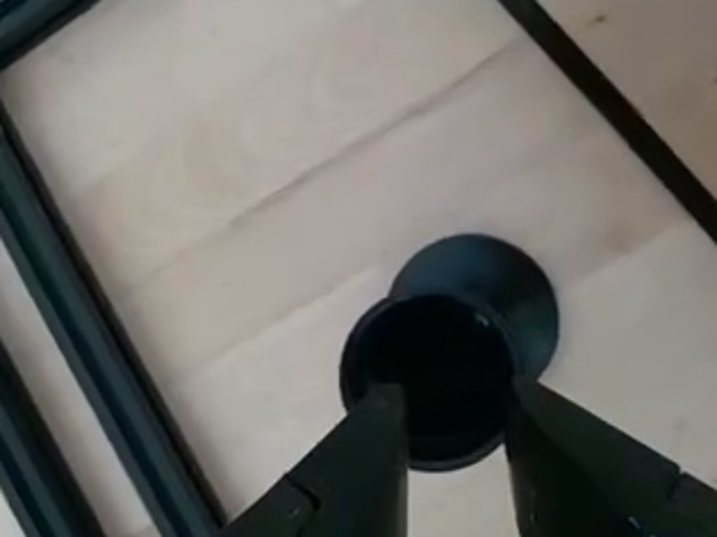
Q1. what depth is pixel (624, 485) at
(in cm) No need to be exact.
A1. Looks like 7 cm.

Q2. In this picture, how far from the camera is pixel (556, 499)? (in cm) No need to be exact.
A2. I'd estimate 8 cm.

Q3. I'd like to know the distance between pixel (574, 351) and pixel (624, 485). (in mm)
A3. I'd say 221 mm.

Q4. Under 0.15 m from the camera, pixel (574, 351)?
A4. no

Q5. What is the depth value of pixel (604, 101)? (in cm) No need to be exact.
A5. The camera is 28 cm from pixel (604, 101).

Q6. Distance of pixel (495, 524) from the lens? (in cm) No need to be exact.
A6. The depth is 29 cm.

